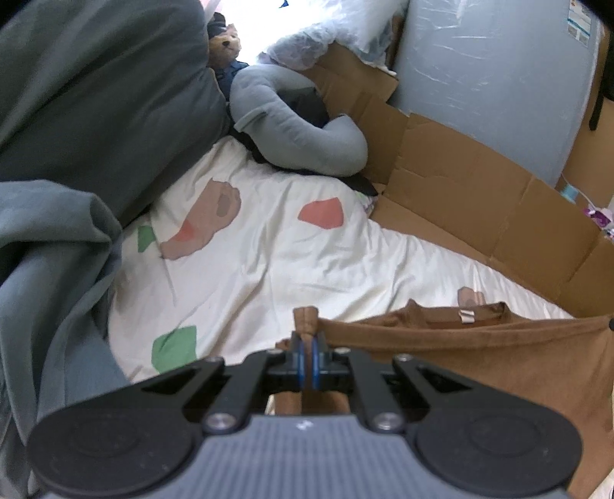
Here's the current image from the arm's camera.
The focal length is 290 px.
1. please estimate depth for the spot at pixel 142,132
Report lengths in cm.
Approximately 30.6 cm.
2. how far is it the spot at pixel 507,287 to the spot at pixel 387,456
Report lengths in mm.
Approximately 532 mm.
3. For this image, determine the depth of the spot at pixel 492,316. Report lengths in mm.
Approximately 351 mm.
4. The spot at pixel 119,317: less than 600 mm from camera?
Yes.
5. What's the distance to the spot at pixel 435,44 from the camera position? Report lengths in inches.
Approximately 16.0 in.
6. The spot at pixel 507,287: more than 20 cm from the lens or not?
Yes.
